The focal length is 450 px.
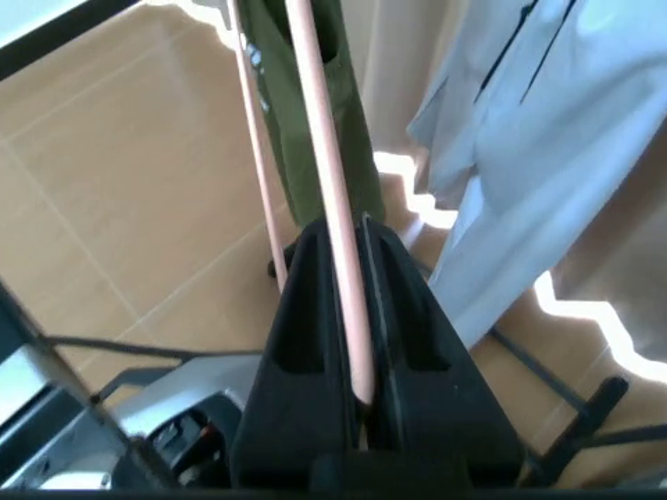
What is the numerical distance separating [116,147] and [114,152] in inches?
0.65

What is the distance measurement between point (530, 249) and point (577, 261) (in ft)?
2.287

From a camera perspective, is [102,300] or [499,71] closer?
[499,71]

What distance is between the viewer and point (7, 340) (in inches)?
16.97

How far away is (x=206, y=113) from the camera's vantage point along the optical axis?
4.721ft

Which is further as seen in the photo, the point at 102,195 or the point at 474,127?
the point at 102,195

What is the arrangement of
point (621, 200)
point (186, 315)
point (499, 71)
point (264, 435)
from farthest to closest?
1. point (186, 315)
2. point (621, 200)
3. point (499, 71)
4. point (264, 435)

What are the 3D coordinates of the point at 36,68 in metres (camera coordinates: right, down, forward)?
(-1.100, -0.673, 1.620)

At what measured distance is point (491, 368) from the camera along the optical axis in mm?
1062

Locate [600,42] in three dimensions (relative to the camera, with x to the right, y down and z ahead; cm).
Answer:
(15.3, -11.9, 26.3)

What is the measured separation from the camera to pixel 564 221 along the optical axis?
352 mm

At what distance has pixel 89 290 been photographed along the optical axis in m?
1.240

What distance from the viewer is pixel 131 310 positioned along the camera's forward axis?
3.960 ft

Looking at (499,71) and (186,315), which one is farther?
(186,315)

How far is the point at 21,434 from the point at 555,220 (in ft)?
1.639

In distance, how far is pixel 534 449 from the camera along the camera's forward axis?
0.991 m

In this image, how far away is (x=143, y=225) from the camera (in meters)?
1.316

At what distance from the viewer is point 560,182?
34.7 centimetres

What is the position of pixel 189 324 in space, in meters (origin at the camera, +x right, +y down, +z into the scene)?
(-0.379, 0.197, 1.179)

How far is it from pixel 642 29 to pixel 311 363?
0.263 meters

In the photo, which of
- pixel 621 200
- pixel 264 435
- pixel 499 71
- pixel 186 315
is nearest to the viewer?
pixel 264 435

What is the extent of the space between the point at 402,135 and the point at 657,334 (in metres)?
0.722

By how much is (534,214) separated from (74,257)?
4.237 ft
